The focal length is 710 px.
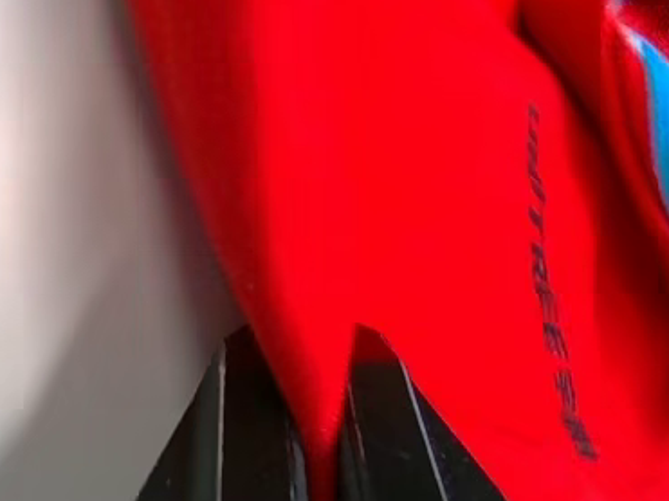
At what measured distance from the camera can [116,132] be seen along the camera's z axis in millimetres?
93

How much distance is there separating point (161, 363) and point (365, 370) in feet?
0.099

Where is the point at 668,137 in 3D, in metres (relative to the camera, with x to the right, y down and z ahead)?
(0.084, -0.029, 0.189)

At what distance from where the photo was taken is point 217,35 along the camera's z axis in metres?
0.084

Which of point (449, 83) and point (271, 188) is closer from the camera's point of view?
point (271, 188)

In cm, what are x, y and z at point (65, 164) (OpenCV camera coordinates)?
(-3.5, -1.1, 8.8)

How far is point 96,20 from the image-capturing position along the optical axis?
0.314 ft

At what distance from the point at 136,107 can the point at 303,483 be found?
5.8cm

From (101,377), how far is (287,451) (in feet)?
0.104

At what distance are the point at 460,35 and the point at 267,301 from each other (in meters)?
0.103

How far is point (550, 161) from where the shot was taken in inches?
6.78

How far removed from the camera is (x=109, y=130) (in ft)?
0.304

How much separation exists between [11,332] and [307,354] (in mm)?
37

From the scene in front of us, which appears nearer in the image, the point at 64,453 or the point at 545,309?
the point at 64,453

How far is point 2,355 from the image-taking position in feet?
0.255

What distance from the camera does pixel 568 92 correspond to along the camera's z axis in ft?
0.623

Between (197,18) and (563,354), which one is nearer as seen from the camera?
(197,18)

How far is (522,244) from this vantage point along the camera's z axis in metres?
0.151

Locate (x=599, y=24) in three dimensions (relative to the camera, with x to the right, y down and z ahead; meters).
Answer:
(0.067, -0.058, 0.188)

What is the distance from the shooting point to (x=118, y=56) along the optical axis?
96 mm

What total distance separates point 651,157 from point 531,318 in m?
0.071
